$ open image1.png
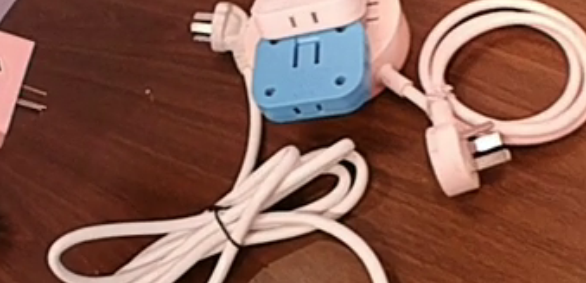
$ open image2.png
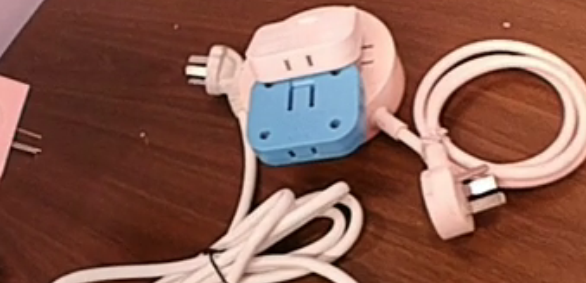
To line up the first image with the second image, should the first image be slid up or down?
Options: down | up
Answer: down
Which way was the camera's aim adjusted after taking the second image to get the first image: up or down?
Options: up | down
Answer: down
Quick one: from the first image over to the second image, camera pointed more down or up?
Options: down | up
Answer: up
